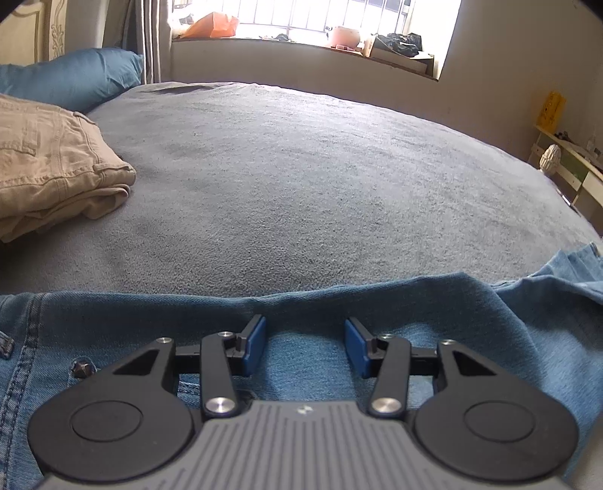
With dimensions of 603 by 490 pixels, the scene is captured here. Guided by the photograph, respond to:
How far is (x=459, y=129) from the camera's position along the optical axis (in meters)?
1.28

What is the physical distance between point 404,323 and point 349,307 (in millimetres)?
37

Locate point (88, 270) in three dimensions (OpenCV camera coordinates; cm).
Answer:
(-16.2, 1.0, 16.6)

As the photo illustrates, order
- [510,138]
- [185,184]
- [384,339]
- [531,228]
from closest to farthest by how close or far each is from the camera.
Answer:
[384,339]
[185,184]
[531,228]
[510,138]

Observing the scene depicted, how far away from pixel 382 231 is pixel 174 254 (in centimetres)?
17.7

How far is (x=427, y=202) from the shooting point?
12.17 inches

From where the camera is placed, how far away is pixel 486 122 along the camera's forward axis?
122.2 centimetres

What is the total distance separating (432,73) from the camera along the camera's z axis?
1199 millimetres

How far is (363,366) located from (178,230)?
0.582 ft

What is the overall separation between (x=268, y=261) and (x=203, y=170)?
154 mm

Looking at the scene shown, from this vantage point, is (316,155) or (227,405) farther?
(316,155)

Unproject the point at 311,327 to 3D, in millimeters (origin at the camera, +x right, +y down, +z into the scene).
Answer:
(4, 39, 152)

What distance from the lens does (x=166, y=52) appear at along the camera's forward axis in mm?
1058

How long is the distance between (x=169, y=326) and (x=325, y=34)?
82.90 inches

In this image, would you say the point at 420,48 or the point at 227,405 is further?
the point at 420,48

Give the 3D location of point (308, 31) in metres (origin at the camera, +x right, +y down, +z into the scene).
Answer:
(0.034, -1.622, 1.530)

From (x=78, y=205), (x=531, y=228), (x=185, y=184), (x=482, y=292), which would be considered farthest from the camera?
(x=531, y=228)

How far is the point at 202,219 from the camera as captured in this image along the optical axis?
8.84 inches

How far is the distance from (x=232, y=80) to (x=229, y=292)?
144.6cm

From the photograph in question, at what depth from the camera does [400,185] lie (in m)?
0.33

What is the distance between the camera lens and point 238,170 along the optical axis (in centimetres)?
29.2

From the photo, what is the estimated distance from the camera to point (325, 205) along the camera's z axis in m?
0.26

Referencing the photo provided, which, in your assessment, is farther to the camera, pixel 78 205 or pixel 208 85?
pixel 208 85
